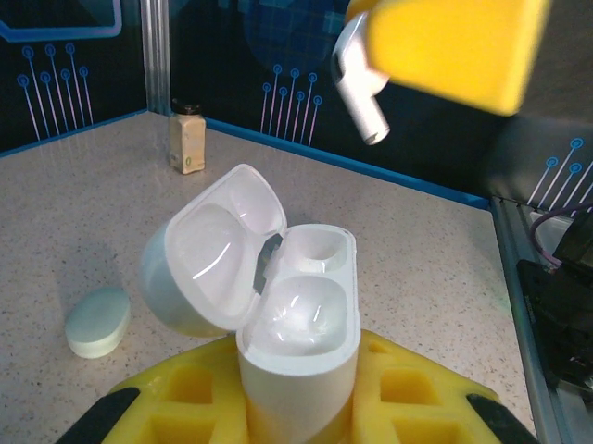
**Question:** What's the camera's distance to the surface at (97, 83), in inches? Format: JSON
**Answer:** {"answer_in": 26.4}

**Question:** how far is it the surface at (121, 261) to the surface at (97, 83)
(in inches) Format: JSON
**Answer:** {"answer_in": 18.2}

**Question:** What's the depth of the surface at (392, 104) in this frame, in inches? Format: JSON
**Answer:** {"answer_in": 25.9}

